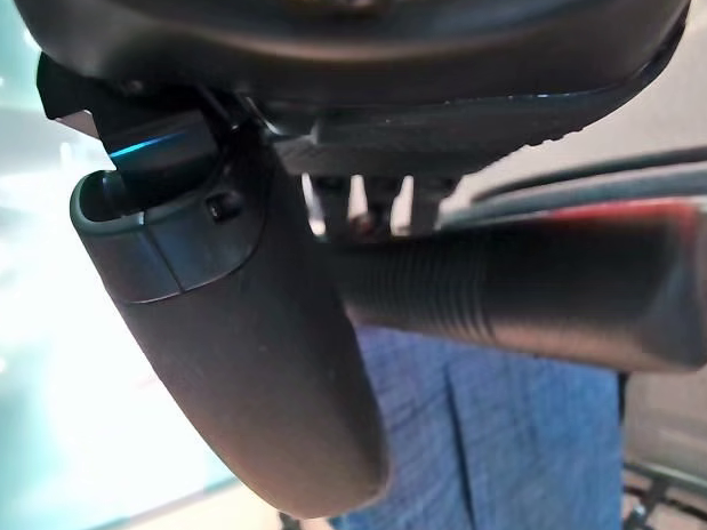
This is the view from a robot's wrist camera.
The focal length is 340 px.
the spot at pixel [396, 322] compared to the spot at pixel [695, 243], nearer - The spot at pixel [695, 243]
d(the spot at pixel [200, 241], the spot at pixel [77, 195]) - 2 cm
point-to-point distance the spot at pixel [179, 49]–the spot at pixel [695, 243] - 11 cm
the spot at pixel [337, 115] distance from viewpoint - 6 cm
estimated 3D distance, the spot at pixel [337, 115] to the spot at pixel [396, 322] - 9 cm
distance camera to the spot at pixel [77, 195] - 6 cm
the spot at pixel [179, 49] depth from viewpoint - 5 cm
